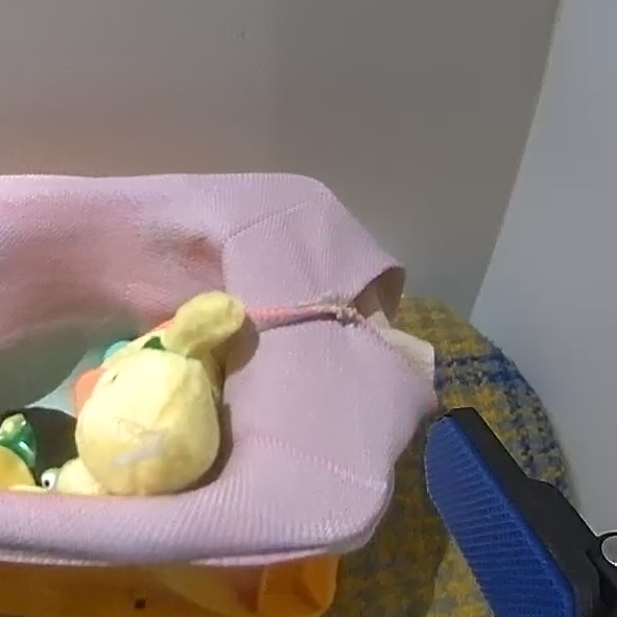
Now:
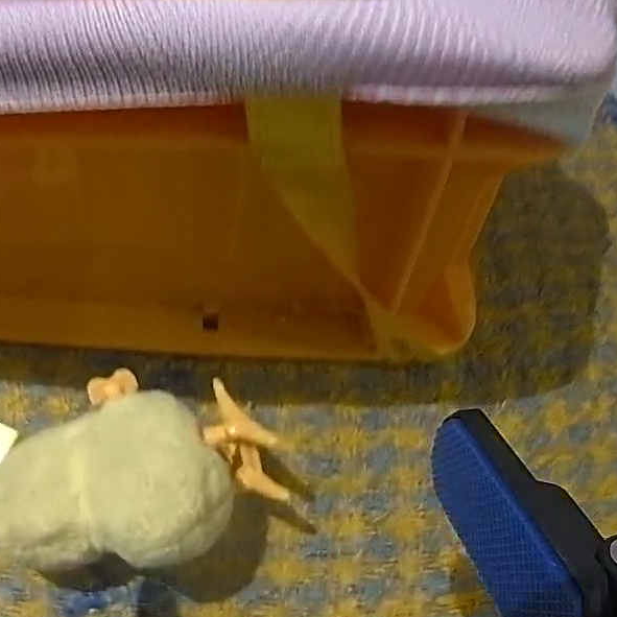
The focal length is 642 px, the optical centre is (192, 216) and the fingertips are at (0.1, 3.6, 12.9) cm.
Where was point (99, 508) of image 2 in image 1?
out of view
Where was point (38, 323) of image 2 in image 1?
[21, 602]
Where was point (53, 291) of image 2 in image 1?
[29, 584]
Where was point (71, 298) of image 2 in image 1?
[43, 587]
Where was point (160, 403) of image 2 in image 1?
out of view
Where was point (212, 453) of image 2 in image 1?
out of view
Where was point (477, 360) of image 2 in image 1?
out of view
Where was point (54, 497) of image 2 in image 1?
out of view
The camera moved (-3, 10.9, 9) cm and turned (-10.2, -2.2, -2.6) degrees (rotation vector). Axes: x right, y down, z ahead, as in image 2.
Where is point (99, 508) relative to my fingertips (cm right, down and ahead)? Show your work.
In image 1: out of view, so can't triangulate
Estimated depth ≈ 16.2 cm
Right of the camera ≈ -2.6 cm
Down from the camera ≈ 8.1 cm
Offset = (right, down, depth) - fingertips = (-2.6, 8.1, 16.2) - (0.1, 3.6, 12.9) = (-2.7, 4.5, 3.3) cm
Between the fingers? no
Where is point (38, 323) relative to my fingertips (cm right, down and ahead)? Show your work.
In image 1: (21, 602)
Lens distortion: too large to triangulate
Estimated depth ≈ 23.4 cm
Right of the camera ≈ -5.8 cm
Down from the camera ≈ 4.0 cm
Offset = (right, down, depth) - fingertips = (-5.8, 4.0, 23.4) - (0.1, 3.6, 12.9) = (-5.9, 0.4, 10.5) cm
Between the fingers? no
